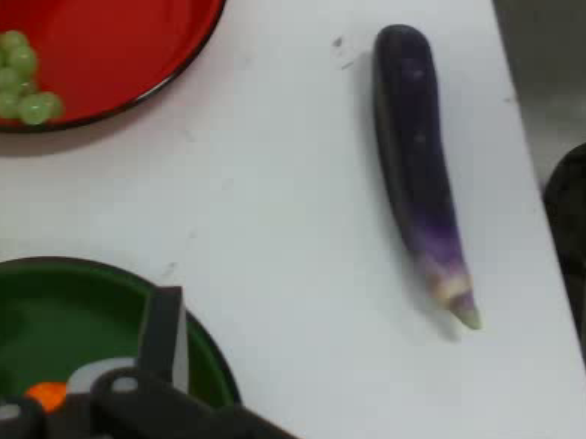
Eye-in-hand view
Query: Point (492, 354) further away than the red plate seen at (129, 6)?
Result: no
Query: distance camera point (62, 68)
I need it in metres.
Result: 0.578 meters
Query: Can you tell if point (343, 366) is closer to the camera than point (95, 27)?
Result: yes
